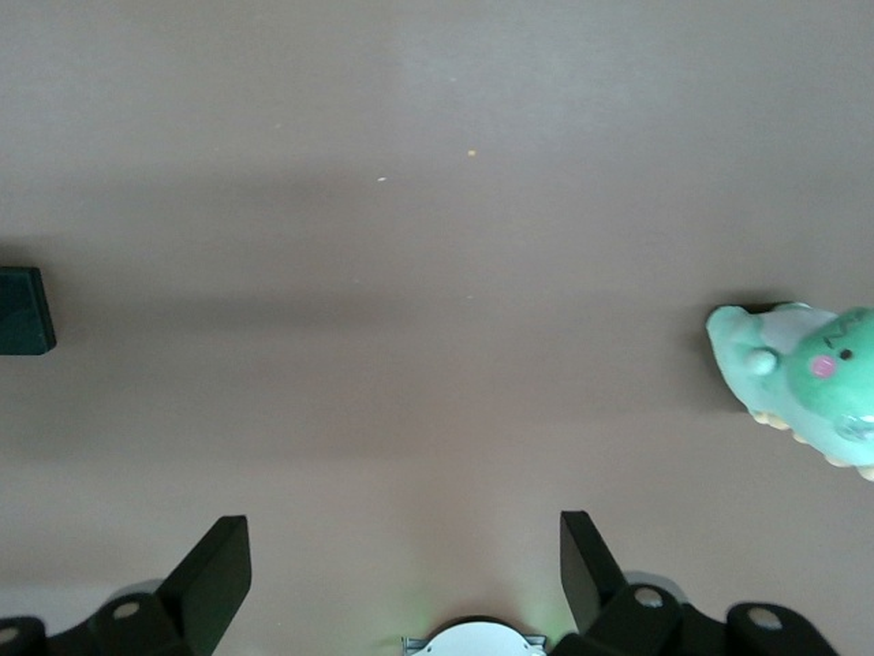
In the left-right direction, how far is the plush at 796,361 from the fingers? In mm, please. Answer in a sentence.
The left/right displacement of the plush at 796,361 relative to the tool tip is 299 mm to the right.
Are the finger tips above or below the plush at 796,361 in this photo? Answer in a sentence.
The finger tips appear below the plush at 796,361 in the photo.
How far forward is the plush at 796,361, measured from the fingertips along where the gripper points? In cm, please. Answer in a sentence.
Moving straight along its axis, the tool tip reaches the level of the plush at 796,361 after 25.6 cm.
